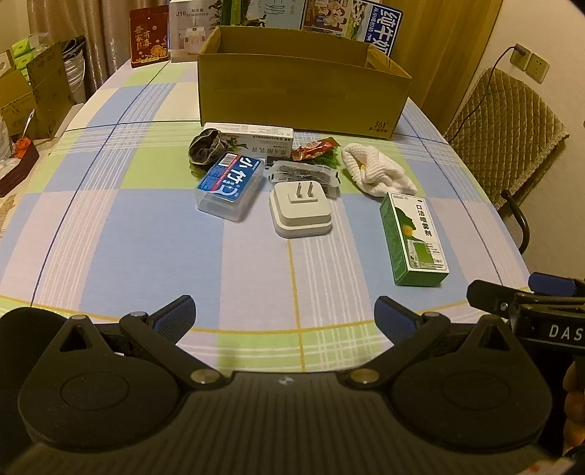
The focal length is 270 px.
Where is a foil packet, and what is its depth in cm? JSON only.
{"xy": [301, 171], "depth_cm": 33.3}
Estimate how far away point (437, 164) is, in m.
0.446
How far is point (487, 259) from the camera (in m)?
0.317
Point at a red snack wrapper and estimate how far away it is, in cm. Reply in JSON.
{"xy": [314, 147], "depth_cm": 37.0}
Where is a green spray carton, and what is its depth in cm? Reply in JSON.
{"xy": [413, 237], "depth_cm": 28.1}
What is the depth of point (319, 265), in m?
0.282
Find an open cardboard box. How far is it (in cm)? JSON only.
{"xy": [299, 95], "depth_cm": 37.9}
